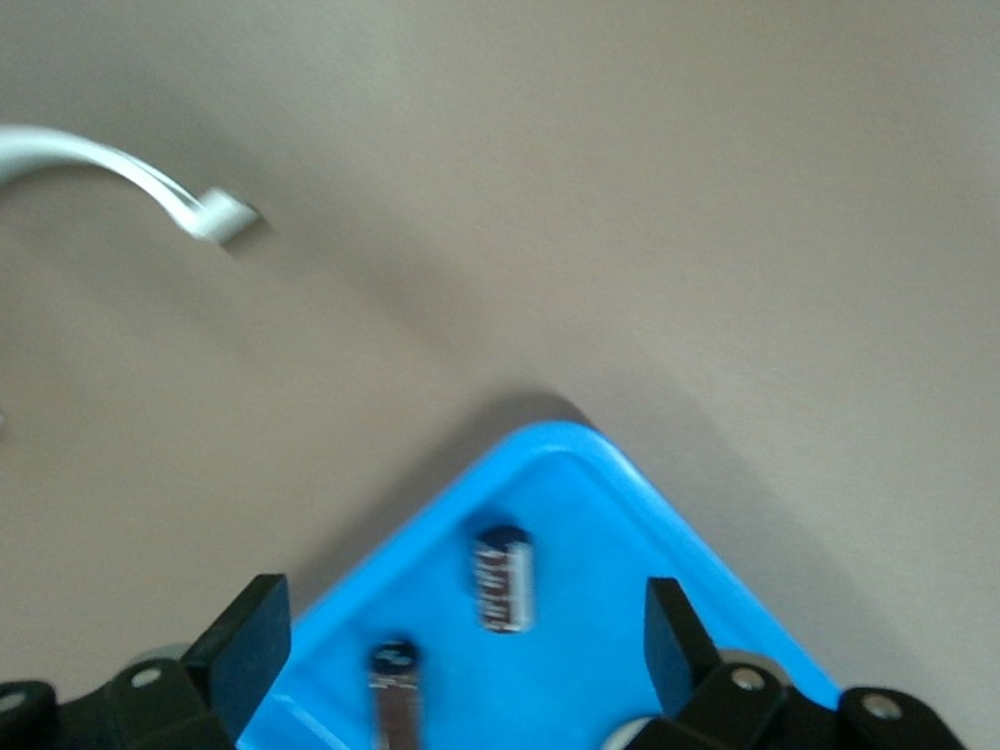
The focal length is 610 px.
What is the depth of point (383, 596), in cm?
32.6
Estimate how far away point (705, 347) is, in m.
0.303
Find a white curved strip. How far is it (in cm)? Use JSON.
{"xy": [216, 217], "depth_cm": 26.4}
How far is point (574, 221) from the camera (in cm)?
28.9
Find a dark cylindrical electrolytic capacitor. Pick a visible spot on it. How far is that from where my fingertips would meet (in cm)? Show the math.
Where the fingertips would meet: pixel (467, 610), depth ≈ 16.4 cm
Dark cylindrical electrolytic capacitor: pixel (505, 553), depth ≈ 28.3 cm
Ahead = object depth - fingertip depth = 28.3 - 16.4 = 11.9 cm
Right of the fingertips ≈ 1.1 cm
Down from the fingertips ≈ 1.8 cm
Straight-line distance = √(ahead² + right² + down²) = √(11.9² + 1.1² + 1.8²) = 12.1 cm
